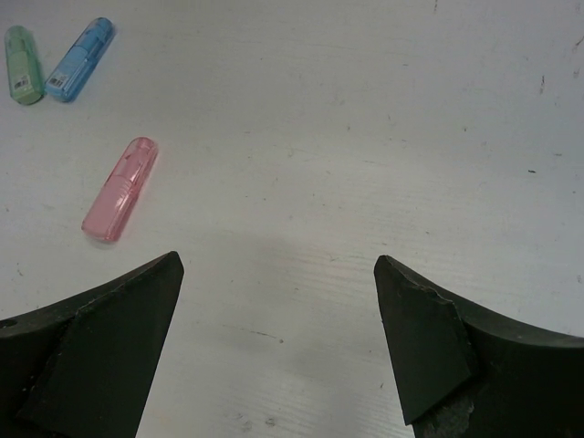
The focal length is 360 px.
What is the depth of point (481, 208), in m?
0.235
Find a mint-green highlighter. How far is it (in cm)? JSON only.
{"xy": [27, 87], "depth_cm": 30.4}
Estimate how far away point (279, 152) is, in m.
0.267
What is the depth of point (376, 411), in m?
0.212
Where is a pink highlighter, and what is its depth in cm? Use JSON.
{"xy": [104, 223], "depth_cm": 25.8}
